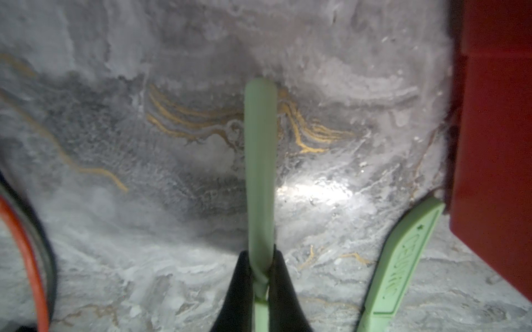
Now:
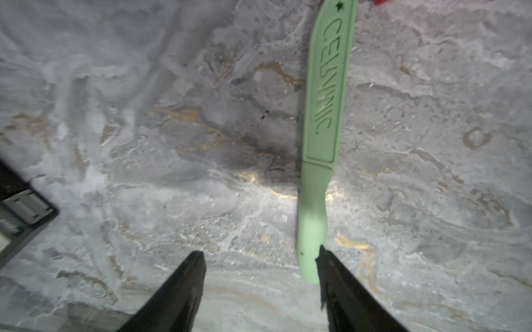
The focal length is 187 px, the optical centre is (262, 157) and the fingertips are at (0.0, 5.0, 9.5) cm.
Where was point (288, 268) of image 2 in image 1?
out of view
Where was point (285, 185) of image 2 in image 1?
[345, 320]
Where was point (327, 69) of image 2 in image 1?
[401, 262]
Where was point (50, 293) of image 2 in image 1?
out of view
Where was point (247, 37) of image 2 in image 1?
[335, 239]
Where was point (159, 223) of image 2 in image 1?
out of view
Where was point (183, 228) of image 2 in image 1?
out of view
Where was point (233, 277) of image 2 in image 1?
out of view
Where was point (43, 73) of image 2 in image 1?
[121, 275]
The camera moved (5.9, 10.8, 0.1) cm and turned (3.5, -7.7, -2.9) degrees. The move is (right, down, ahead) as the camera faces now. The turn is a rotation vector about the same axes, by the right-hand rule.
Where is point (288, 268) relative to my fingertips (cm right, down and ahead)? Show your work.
Match in image 1: out of view, so can't triangulate
Depth ≈ 14.6 cm
Right of the camera ≈ 2.0 cm
Down from the camera ≈ 8.2 cm
From the fingertips = (right, down, depth) − fingertips = (2.0, 8.2, 14.6) − (0.0, 5.0, 9.5) = (2.0, 3.2, 5.1) cm
If I closed now, would that point be between the fingertips? no
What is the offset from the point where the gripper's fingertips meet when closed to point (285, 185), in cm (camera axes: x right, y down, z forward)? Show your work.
Match in image 1: (345, 320)
Lens distortion: small
Corrected for the turn = (345, 320) rotated by (-3.5, 7.7, 2.9) degrees = (373, 360)
Shift in y = 360 − 185 = 175 px
Pixels from centre = 360 − 157 = 203 px
Depth = (focal length × move down − pixels from centre × move ahead) / shift = (187 × 10.8 − 203 × 0.1) / 175 = (2019.6 − 20.3) / 175 = 1999.3 / 175 = 11.4 cm
Right of the camera = (x − centre x) × depth / focal length = (285 − 262) × 11.4 / 187 = 1.4 cm
Down from the camera = (y − centre y) × depth / focal length = (185 − 157) × 11.4 / 187 = 1.7 cm
From the fingertips = (right, down, depth) − fingertips = (1.4, 1.7, 11.4) − (0.0, 5.0, 9.5) = (1.4, -3.3, 1.9) cm
If I closed now, would that point be between the fingertips? no
